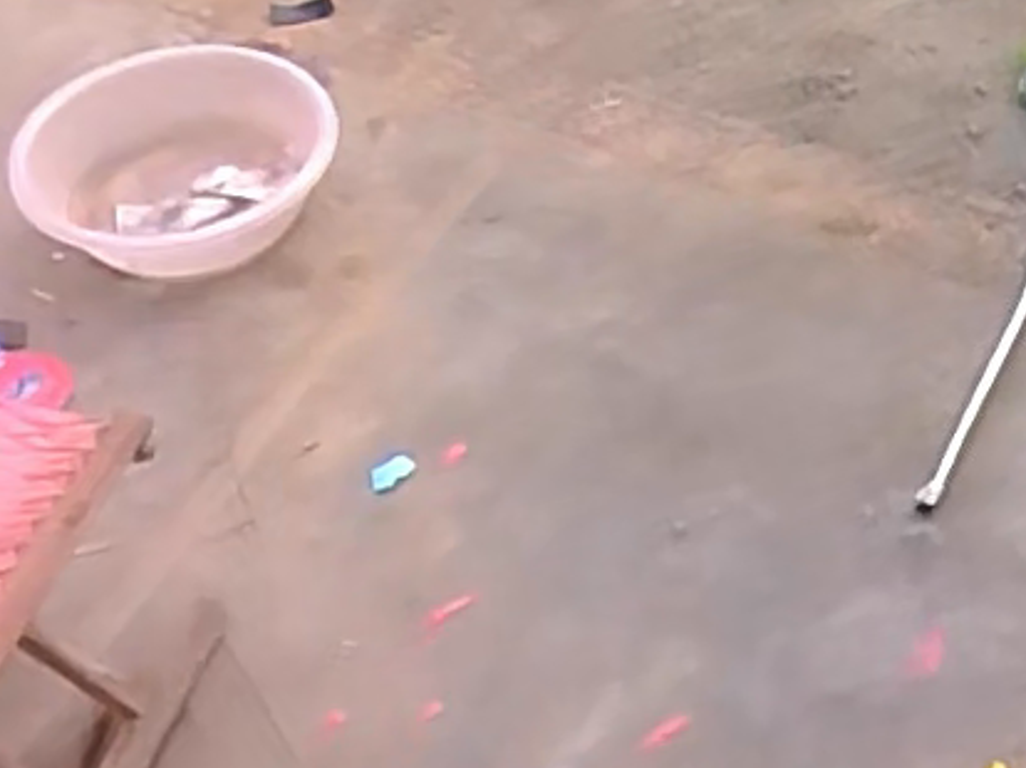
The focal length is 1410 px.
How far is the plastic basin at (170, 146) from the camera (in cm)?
157.2
